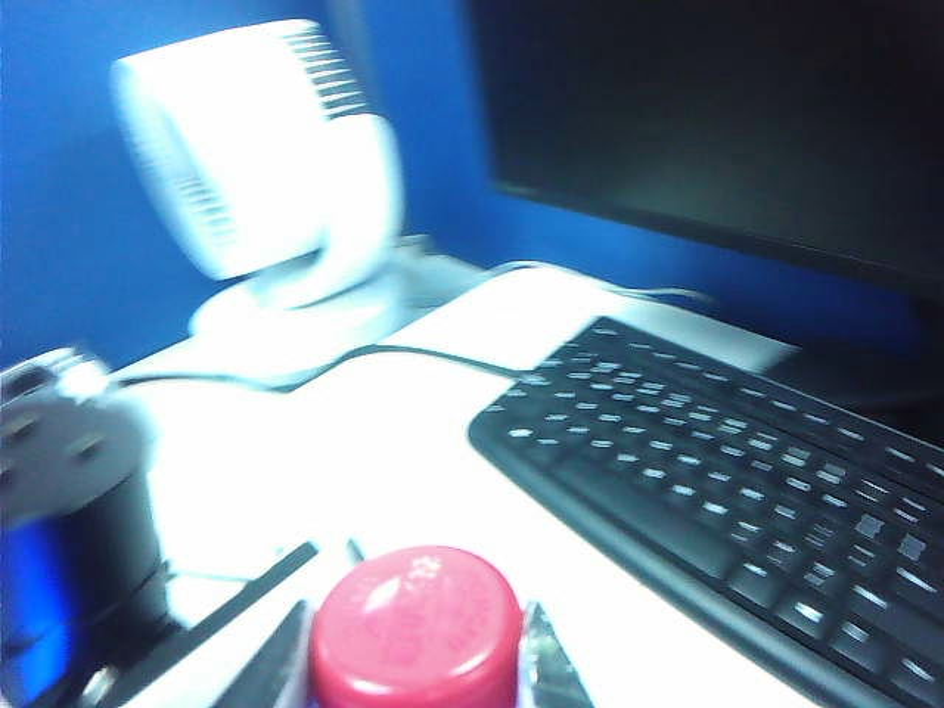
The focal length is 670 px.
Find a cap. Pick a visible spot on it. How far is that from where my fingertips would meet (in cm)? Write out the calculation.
Where the fingertips would meet: at (418, 613), depth ≈ 9.6 cm
Cap: at (415, 629), depth ≈ 8.9 cm
Ahead = object depth - fingertip depth = 8.9 - 9.6 = -0.7 cm
Right of the fingertips ≈ 0.0 cm
Down from the fingertips ≈ -0.1 cm
Straight-line distance = √(ahead² + right² + down²) = √((-0.7)² + 0.0² + (-0.1)²) = 0.7 cm
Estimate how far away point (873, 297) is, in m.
0.454
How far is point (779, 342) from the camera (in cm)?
51.0
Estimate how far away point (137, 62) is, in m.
0.540
